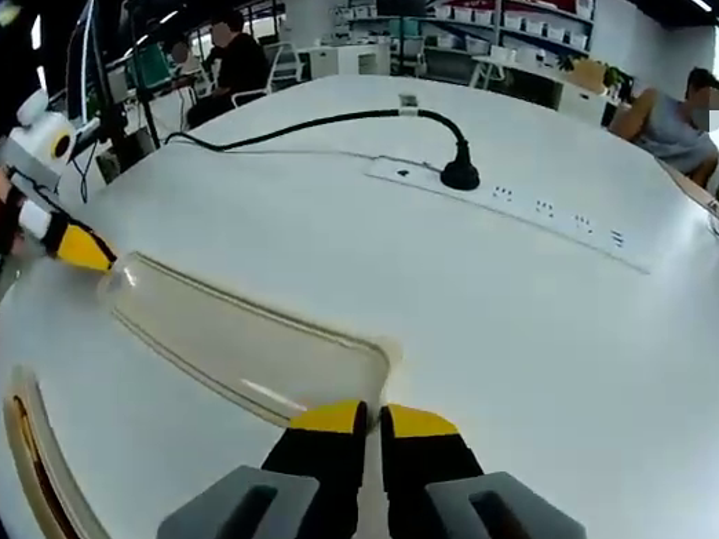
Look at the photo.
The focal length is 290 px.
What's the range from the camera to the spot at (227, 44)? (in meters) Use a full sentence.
The depth of the spot at (227, 44) is 1.395 m.

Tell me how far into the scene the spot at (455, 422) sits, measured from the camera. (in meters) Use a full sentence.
The camera sees the spot at (455, 422) at a depth of 0.113 m.

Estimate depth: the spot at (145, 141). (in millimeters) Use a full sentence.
The z-distance from the camera to the spot at (145, 141) is 1423 mm.

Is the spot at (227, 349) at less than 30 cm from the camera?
yes

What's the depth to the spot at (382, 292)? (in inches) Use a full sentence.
Looking through the camera, the spot at (382, 292) is about 6.6 in away.

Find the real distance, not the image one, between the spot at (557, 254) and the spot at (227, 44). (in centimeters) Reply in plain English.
Straight-line distance, the spot at (557, 254) to the spot at (227, 44): 222.7 cm.

